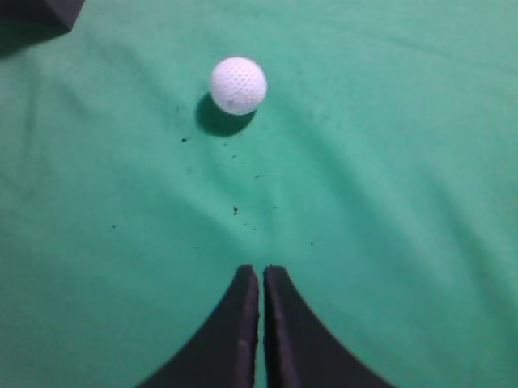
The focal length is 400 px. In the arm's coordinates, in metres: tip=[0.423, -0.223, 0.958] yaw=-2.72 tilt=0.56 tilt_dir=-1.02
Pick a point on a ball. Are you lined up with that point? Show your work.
Ball: at (238, 80)
Spot straight below the gripper: (270, 244)
Offset right in the picture ≈ -0.020 m
Offset up in the picture ≈ 0.110 m
Picture right, in the arm's axes = (cos(yaw), sin(yaw)) = (cos(-2.72), sin(-2.72)) = (-0.912, -0.409)
Picture up, in the arm's axes = (-sin(yaw), cos(yaw)) = (0.409, -0.912)
Move = offset right × picture right + offset up × picture up = -0.020 × (-0.912, -0.409) + 0.110 × (0.409, -0.912) = (0.063, -0.092) m
Goal = tip + move = (0.423, -0.223) + (0.063, -0.092) = (0.486, -0.315) m
Distance to move = √(0.063² + (-0.092)²) = 0.112 m
Lined up (within 0.02 m)? 0.112 ≥ 0.02, so no
